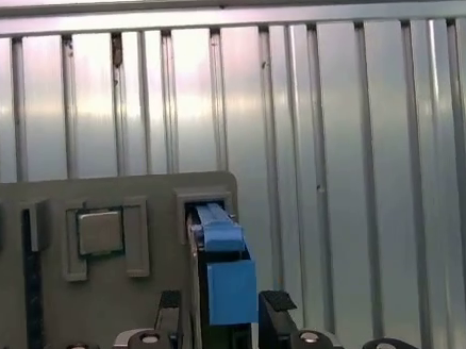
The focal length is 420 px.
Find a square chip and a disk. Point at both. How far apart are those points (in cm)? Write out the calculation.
Square chip: pixel (99, 232), depth ≈ 31.7 cm
Disk: pixel (223, 275), depth ≈ 17.8 cm
Gap in the image plane ≈ 8.5 cm
Depth gap = 31.7 - 17.8 = 13.9 cm
Straight-line distance = √(gap in the image plane² + depth gap²) = √(8.5² + 13.9²) = 16.3 cm
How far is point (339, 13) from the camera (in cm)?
34.5
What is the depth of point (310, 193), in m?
0.341
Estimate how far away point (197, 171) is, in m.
0.332
